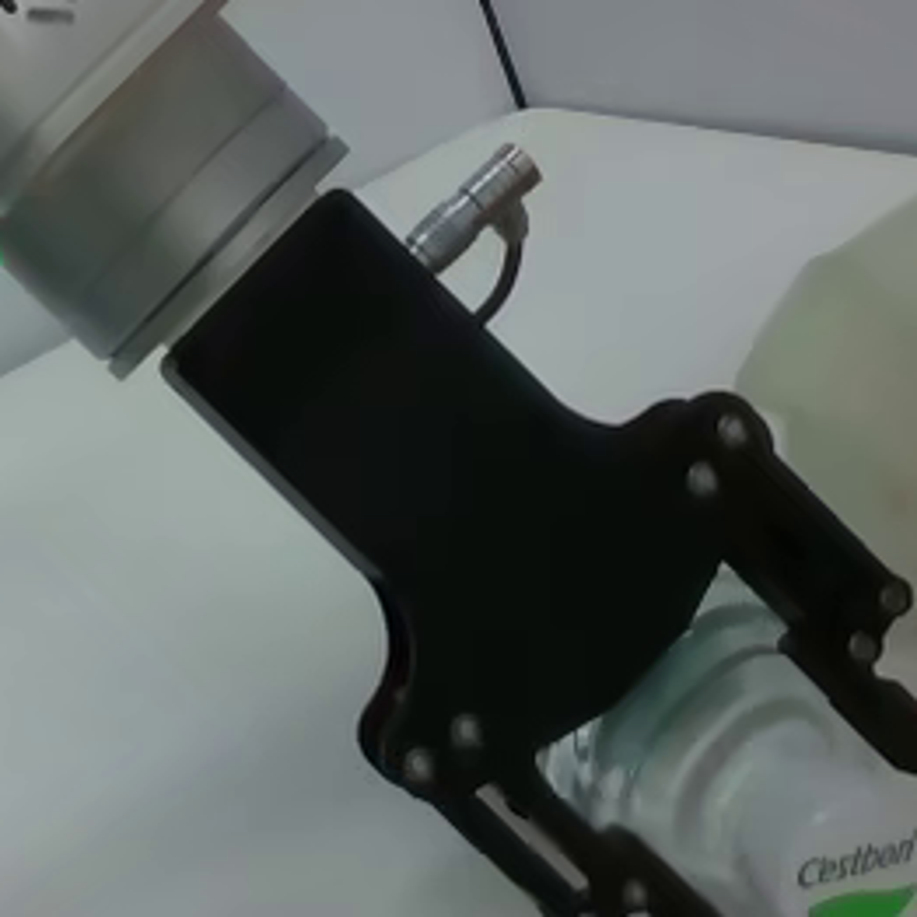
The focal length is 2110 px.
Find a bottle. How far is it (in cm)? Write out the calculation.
Location: (726, 761)
Endpoints: (691, 878), (845, 724)
Apparent size = sqrt((845 - 691)^2 + (878 - 724)^2) = 218 px
Actual size ≈ 3.9 cm
Distance = focal length * actual size / apparent size = 2110 * 3.9 / 218 = 37.7 cm
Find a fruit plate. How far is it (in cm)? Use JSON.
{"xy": [897, 358], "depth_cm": 51.2}
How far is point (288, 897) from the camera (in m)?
0.477
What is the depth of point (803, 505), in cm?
36.4
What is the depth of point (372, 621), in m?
0.578
